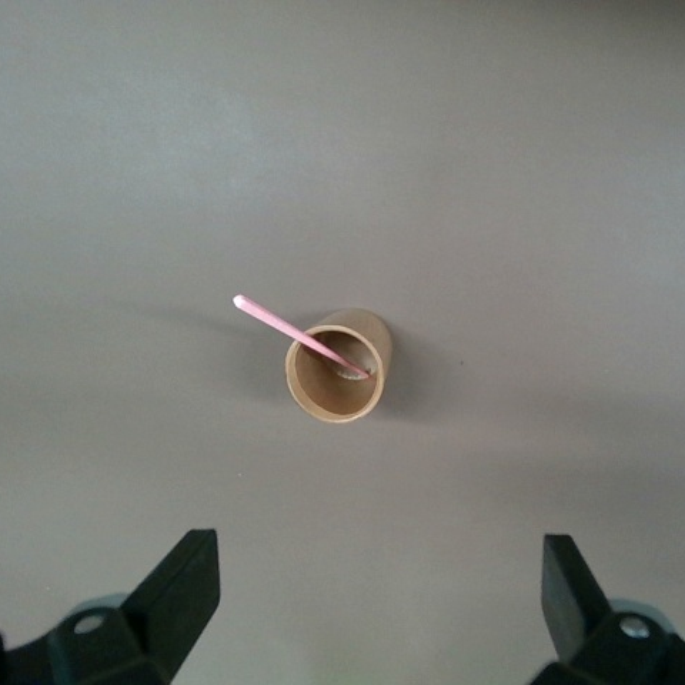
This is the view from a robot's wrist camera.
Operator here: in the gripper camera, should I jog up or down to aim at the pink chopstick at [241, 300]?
up
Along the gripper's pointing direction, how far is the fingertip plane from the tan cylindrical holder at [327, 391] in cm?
~34.1 cm
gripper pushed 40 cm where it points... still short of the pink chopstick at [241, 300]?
no
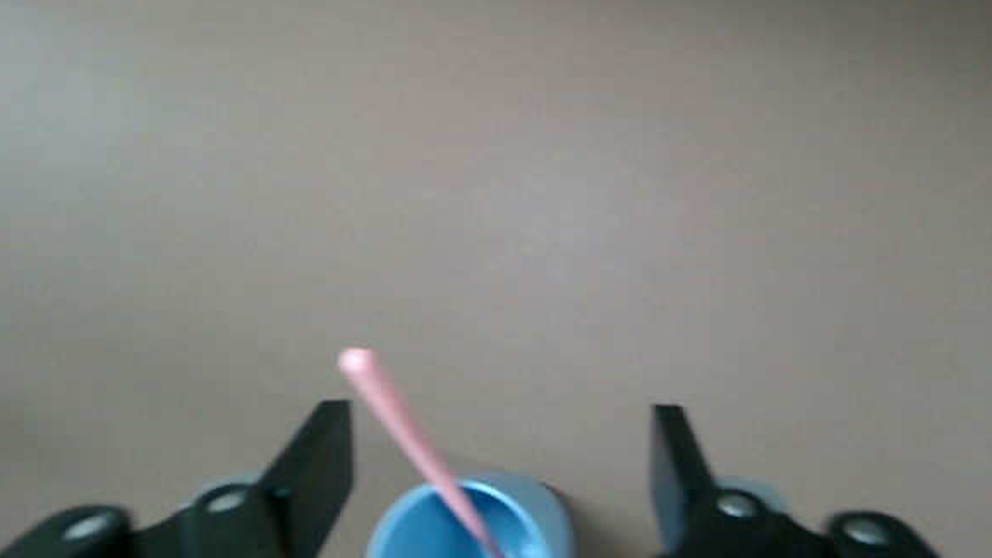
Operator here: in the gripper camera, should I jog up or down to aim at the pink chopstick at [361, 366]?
up
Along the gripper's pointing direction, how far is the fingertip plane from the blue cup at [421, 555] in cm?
~12.6 cm
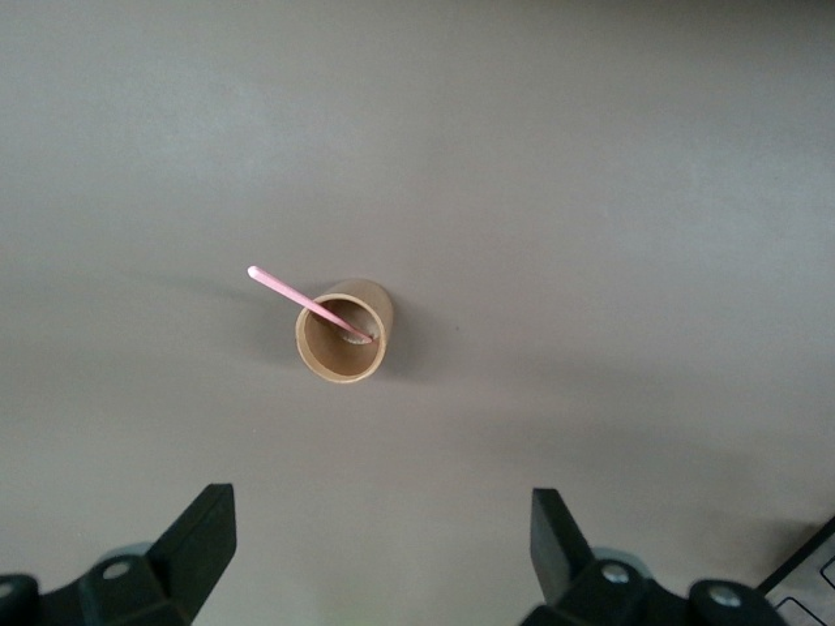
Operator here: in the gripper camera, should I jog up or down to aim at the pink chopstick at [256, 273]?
up
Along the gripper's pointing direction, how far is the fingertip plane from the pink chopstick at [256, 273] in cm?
~20.6 cm
